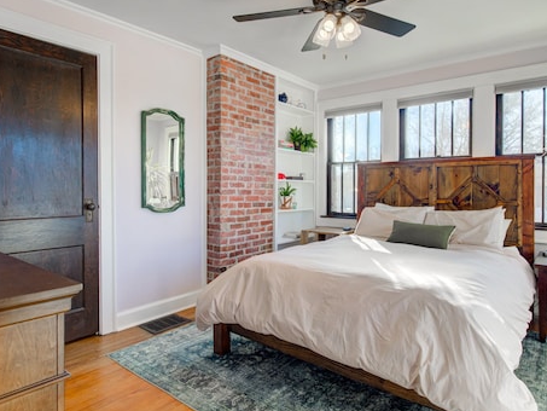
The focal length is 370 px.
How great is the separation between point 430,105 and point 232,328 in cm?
324

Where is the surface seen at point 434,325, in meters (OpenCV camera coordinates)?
(0.72, 0.53, 1.64)

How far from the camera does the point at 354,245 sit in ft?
9.89

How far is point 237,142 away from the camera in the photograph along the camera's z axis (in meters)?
3.86

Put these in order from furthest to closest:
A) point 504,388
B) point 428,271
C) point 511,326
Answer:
point 428,271, point 511,326, point 504,388

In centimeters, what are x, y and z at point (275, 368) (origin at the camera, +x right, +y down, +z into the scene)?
(2, 107, 248)

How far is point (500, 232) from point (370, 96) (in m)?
2.19

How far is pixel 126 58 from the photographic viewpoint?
125 inches

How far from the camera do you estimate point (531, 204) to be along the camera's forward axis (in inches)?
129

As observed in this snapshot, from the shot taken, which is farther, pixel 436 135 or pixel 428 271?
pixel 436 135

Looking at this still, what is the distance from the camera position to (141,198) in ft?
10.9

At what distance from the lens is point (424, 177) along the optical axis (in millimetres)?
3863

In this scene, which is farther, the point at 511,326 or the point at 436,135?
the point at 436,135

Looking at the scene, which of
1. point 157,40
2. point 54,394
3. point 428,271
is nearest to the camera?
point 54,394

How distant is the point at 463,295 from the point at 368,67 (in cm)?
309

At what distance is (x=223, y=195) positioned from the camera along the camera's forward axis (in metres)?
3.76

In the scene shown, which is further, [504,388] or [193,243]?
[193,243]

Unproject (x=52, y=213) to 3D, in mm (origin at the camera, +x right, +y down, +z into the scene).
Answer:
(-1639, 54, 2788)

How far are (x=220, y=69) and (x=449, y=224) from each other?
8.63 feet

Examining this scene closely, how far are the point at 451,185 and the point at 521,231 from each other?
2.44 ft

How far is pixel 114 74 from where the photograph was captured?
3086mm

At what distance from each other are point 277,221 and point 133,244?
173 centimetres

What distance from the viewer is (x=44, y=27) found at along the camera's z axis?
266 cm
